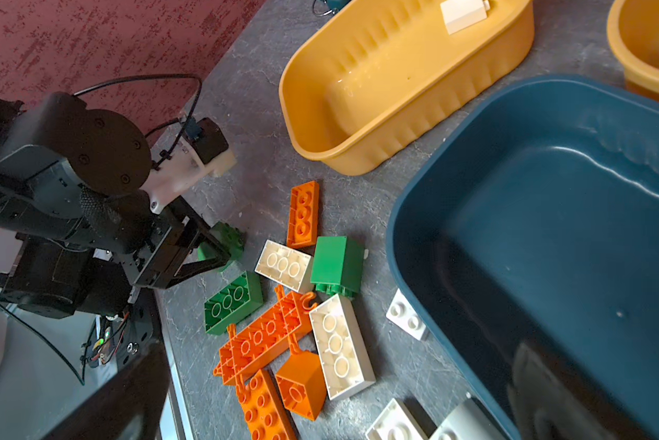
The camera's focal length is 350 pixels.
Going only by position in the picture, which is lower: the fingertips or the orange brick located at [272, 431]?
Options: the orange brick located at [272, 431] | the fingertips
the orange brick located at [272, 431]

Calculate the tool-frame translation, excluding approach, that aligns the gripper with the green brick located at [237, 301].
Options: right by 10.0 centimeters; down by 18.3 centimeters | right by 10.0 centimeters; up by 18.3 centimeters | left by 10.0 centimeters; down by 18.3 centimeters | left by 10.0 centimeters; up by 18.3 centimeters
left by 10.0 centimeters; down by 18.3 centimeters

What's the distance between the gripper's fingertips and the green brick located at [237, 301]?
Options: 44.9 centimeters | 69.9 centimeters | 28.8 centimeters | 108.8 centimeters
28.8 centimeters

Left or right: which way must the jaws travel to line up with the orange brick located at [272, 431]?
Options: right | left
left

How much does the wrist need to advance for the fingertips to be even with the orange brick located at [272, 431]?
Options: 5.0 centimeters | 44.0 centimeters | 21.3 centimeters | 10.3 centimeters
10.3 centimeters

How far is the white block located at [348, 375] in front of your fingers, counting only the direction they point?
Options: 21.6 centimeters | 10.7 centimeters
10.7 centimeters

